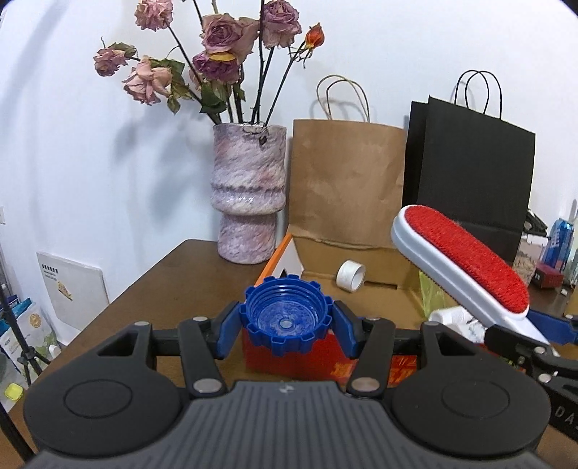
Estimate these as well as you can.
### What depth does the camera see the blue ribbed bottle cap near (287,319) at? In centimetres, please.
14.7 cm

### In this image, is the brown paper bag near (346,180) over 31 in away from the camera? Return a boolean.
False

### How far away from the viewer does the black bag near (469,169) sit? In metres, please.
0.371 m

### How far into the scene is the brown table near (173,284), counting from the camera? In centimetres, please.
38.9 cm

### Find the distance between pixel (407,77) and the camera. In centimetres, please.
42.1 cm

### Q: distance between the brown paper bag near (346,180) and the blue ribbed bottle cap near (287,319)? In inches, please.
13.9 in

